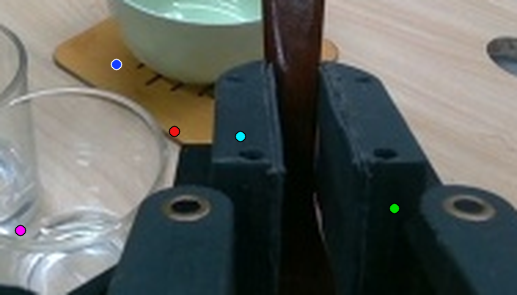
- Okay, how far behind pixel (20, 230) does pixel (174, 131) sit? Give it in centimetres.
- 7.4 cm
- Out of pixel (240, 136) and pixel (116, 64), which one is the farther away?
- pixel (116, 64)
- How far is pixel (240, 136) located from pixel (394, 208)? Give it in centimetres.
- 2.2 cm
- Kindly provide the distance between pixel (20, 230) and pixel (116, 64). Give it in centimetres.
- 13.9 cm
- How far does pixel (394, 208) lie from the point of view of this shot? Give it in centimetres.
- 7.7 cm
